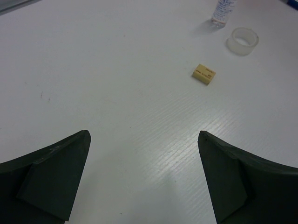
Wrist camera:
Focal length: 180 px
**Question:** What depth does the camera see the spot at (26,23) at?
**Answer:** about 34.5 centimeters

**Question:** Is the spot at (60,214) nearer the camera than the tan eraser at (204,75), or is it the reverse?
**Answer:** the spot at (60,214)

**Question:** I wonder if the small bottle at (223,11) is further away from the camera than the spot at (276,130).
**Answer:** yes

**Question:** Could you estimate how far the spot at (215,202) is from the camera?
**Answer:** about 11.2 centimeters

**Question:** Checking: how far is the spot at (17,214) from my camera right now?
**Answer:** about 7.2 centimeters

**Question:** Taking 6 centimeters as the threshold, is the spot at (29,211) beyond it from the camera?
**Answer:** yes

